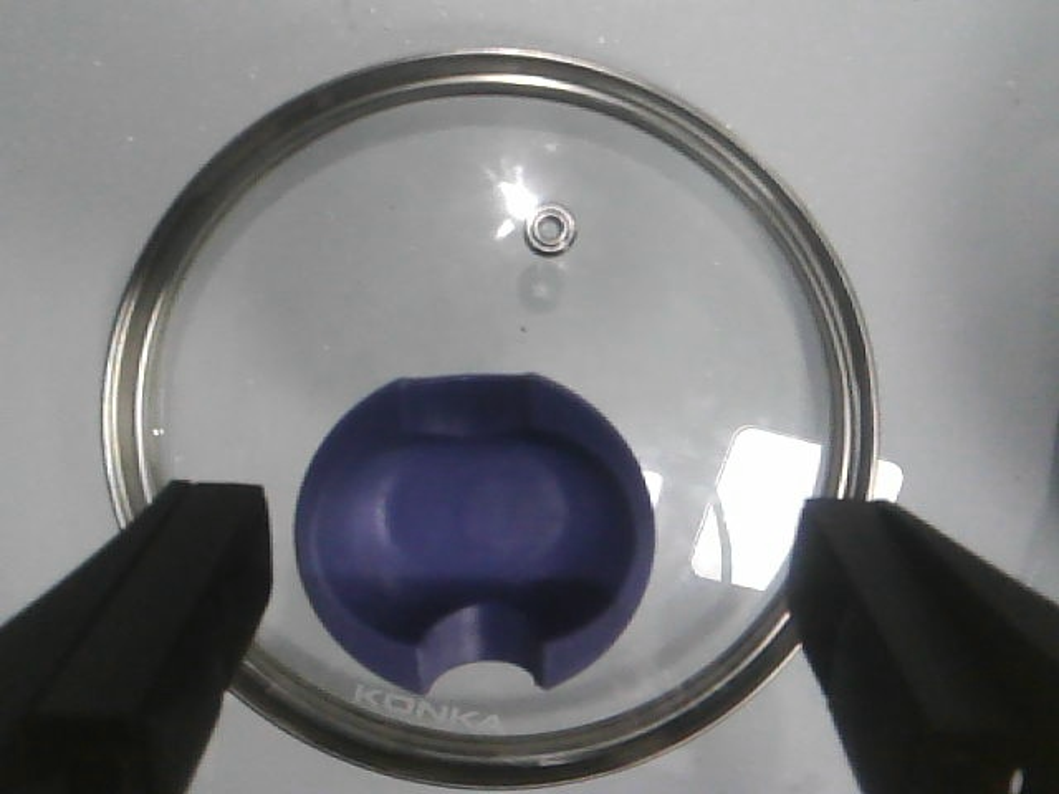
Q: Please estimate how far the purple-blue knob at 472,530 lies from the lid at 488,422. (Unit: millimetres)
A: About 21 mm
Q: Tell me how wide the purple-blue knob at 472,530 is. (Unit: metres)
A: About 0.061 m
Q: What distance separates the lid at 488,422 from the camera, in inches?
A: About 5.5 in
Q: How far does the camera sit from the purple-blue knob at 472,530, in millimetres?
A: About 146 mm
